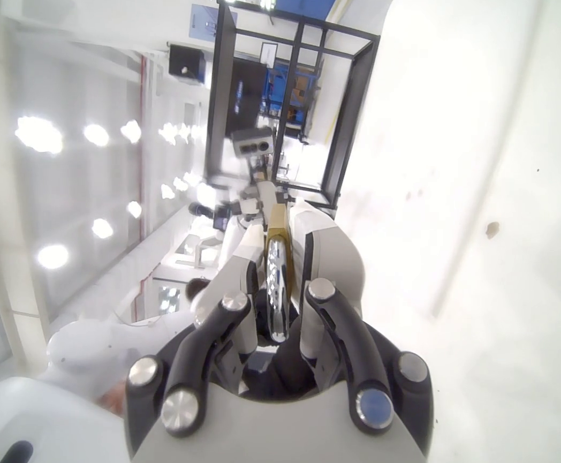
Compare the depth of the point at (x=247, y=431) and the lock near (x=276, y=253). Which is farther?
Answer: the lock near (x=276, y=253)
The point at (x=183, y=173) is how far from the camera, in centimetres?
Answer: about 570 centimetres
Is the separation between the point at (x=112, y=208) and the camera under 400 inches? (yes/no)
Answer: yes
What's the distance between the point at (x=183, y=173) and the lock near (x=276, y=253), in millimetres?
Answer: about 6120 millimetres
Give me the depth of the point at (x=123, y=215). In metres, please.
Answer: about 4.55 metres
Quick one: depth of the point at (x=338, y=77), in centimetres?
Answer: about 333 centimetres
